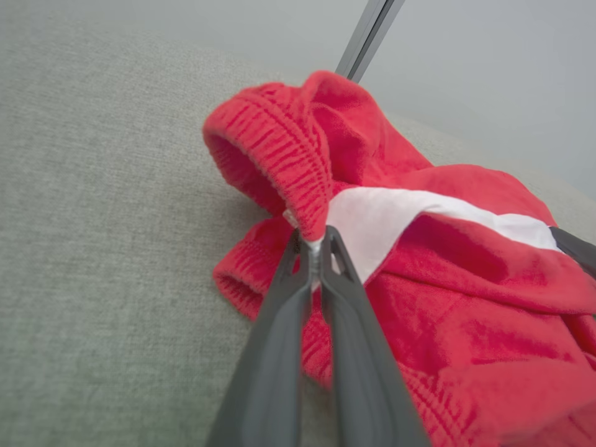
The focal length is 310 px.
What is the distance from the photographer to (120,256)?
0.389 feet

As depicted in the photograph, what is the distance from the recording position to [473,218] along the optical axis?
4.82 inches

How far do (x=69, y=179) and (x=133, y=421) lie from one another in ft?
0.323

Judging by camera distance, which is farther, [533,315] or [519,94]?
[519,94]

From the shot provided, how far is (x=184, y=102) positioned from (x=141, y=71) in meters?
0.040

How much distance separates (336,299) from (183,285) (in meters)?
0.070

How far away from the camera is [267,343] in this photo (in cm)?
6.3

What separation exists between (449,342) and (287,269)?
69 mm

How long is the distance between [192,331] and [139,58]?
19.9 centimetres

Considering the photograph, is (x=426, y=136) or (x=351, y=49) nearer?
(x=426, y=136)

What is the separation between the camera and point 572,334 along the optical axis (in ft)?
0.450

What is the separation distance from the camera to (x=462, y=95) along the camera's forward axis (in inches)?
25.71

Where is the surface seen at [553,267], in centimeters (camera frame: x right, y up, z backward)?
(12.8, -2.2, -14.0)

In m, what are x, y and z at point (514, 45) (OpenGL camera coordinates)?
(0.449, 0.371, -0.570)

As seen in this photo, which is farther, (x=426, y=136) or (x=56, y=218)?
(x=426, y=136)

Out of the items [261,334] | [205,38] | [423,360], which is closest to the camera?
[261,334]

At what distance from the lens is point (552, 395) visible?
8.9cm

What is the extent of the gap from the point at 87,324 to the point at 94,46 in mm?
194

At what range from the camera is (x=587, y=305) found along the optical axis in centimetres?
13.8

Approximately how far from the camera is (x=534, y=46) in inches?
22.52

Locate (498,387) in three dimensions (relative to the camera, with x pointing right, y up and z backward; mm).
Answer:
(62, -51, -89)

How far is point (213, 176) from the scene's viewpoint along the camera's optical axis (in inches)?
6.30

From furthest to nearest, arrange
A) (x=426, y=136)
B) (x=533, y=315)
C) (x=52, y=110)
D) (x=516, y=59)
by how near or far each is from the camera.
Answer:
1. (x=516, y=59)
2. (x=426, y=136)
3. (x=52, y=110)
4. (x=533, y=315)
